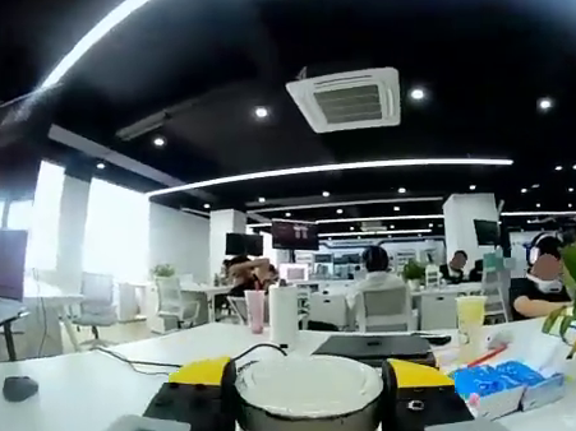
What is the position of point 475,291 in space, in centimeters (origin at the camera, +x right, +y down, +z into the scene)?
(199.8, 77.4, 228.2)

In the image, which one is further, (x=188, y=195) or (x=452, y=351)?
(x=188, y=195)

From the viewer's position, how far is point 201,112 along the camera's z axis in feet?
10.030

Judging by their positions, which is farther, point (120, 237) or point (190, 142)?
point (120, 237)

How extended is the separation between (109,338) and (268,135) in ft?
11.338

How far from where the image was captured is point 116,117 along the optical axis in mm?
2921

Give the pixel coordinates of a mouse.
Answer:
(19, 388)

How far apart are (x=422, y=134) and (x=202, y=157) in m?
3.388

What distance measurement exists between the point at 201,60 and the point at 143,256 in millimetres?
4365

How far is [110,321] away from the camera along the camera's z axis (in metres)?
2.419

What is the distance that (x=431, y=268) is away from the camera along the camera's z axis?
2.637 m

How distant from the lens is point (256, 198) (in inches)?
248.81

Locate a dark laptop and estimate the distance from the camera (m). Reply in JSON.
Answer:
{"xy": [376, 346], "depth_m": 0.689}

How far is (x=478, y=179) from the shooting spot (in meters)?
4.286

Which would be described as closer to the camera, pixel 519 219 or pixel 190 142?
pixel 190 142

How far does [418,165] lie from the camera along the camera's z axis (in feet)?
13.572

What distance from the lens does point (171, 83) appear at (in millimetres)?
2471

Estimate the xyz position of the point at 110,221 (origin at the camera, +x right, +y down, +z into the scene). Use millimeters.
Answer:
(-3483, 30, 4451)

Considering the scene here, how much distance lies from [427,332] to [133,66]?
3183 mm
